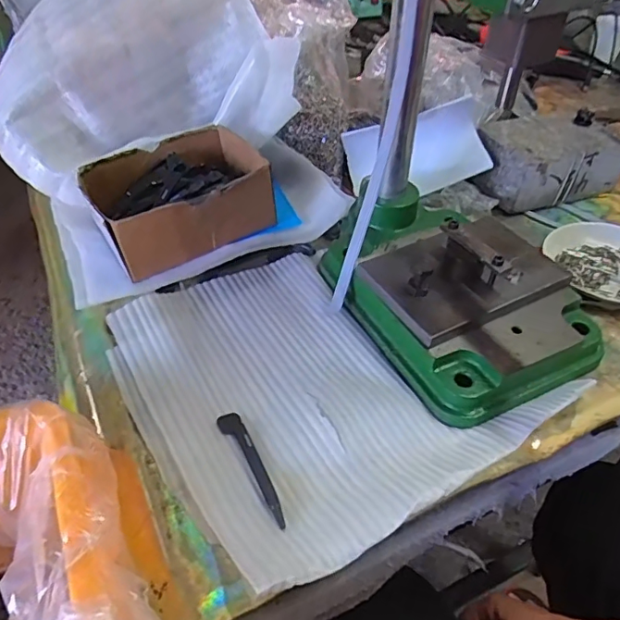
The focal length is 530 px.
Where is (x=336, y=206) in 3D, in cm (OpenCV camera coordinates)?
(2.7, -10.4, 53.5)

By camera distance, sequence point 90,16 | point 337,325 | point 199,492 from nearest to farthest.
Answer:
point 199,492 → point 337,325 → point 90,16

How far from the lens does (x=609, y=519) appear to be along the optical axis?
1.869 ft

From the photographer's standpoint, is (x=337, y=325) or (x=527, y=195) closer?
(x=337, y=325)

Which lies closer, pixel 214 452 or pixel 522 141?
pixel 214 452

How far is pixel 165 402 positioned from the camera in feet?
1.318

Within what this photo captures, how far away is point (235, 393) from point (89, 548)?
0.151 meters

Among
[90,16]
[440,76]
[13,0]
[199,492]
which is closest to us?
[199,492]

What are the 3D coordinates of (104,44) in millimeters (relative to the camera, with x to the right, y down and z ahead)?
(-197, -254, 508)

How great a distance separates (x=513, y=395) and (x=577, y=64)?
626mm

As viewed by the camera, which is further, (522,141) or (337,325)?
(522,141)

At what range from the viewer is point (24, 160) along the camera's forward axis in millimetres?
520

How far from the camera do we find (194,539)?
33.2 centimetres

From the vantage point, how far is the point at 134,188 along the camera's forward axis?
0.527 metres

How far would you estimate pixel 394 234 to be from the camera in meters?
0.509

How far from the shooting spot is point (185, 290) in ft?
1.583

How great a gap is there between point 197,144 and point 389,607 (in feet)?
1.532

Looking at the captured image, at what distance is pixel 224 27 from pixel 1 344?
874mm

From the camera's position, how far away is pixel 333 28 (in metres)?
0.524

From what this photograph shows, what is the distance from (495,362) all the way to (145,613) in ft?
0.905

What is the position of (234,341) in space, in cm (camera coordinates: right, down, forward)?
(-6.4, 2.7, 44.8)

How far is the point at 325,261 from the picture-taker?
50.3 cm

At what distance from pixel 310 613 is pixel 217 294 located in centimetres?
26.4
